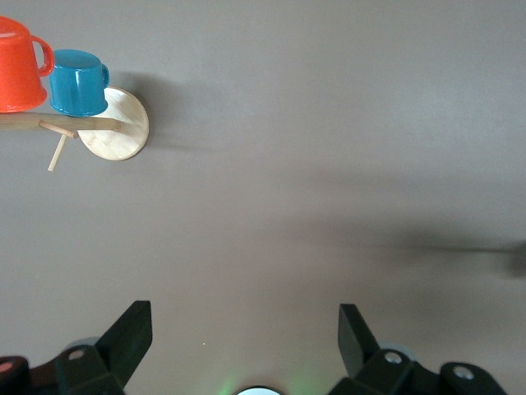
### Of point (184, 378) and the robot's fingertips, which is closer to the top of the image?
The robot's fingertips are closer to the top edge than point (184, 378).

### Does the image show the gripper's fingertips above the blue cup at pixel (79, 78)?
No.

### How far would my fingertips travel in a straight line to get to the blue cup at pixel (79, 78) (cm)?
Estimated at 42.0 centimetres.

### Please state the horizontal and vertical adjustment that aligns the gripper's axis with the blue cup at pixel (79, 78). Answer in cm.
Move the gripper 24.1 centimetres to the left and 20.3 centimetres up.

